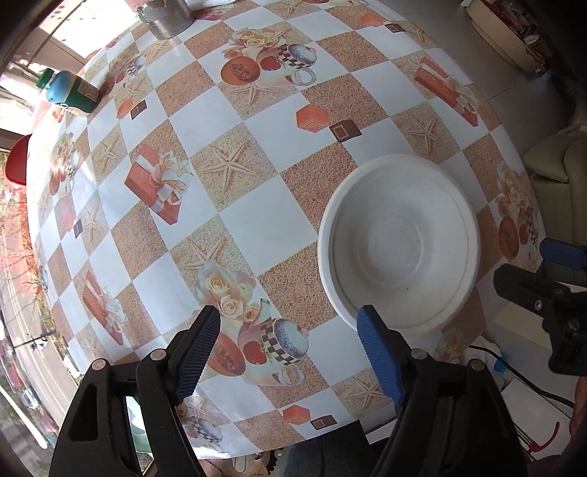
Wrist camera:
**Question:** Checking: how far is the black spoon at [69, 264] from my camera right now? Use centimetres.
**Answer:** black spoon not found

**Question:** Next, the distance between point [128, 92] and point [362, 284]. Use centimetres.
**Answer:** 36.4

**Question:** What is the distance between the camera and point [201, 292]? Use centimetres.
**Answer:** 19.2

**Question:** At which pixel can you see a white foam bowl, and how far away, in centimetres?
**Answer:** [398, 241], 17.3cm

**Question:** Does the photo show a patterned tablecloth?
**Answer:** yes

